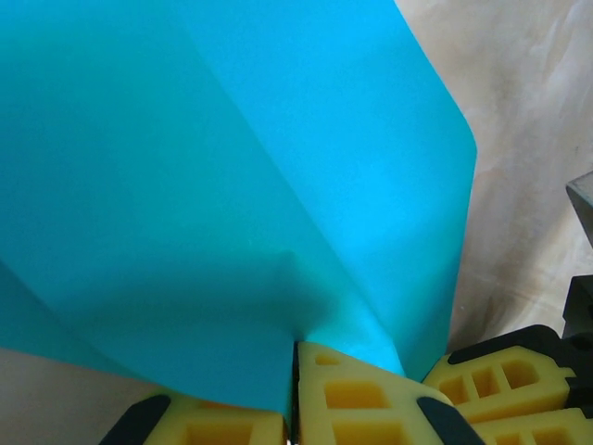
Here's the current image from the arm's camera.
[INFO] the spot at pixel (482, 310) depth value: 16.3 cm
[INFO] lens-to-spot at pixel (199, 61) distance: 6.3 cm
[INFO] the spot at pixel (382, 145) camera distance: 9.5 cm
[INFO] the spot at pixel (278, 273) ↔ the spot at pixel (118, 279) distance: 3.4 cm
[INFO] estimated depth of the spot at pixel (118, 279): 6.2 cm
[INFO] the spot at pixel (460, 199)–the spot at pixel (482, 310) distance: 6.5 cm
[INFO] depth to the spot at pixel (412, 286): 12.2 cm
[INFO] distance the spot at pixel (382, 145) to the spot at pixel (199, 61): 5.2 cm
